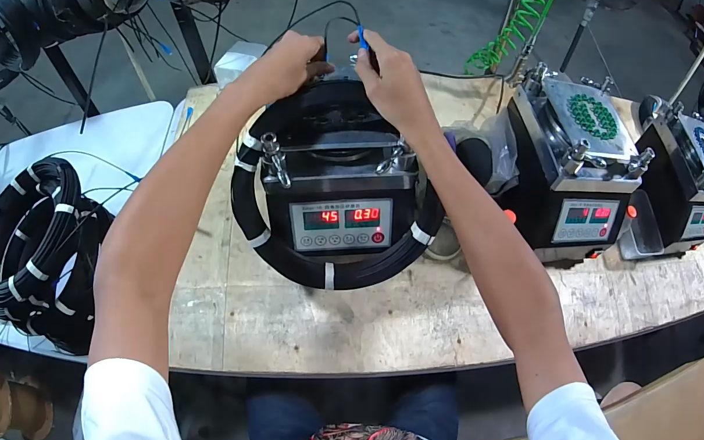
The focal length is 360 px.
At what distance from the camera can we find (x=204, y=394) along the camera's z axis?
117.9cm

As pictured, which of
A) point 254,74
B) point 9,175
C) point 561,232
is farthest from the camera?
point 9,175

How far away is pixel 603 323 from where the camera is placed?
0.61 metres

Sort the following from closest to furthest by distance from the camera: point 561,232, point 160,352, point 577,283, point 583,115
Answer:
point 160,352, point 583,115, point 561,232, point 577,283

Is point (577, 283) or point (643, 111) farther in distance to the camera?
point (643, 111)

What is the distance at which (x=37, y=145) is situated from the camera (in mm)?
862

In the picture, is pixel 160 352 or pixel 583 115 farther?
pixel 583 115

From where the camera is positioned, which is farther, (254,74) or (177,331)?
(177,331)

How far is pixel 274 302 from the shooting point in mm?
631

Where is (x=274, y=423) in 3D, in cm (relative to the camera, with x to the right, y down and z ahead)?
(-14.3, 39.4, 60.0)

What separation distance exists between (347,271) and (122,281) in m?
0.36

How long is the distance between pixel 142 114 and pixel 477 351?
1.07 meters

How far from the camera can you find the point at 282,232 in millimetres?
538

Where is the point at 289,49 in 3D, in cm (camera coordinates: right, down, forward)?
(-6.9, -20.5, 38.7)

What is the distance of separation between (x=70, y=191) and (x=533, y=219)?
822mm

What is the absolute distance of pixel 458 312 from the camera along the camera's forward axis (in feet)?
2.07

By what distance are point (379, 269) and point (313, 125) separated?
0.745 ft

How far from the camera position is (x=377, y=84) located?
1.305ft

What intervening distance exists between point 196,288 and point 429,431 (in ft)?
1.74

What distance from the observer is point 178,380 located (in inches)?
44.26

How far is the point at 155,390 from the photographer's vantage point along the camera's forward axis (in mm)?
197

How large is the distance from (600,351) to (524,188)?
0.99 metres

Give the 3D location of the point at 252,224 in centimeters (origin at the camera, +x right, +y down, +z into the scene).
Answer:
(-14.2, 0.6, 49.7)
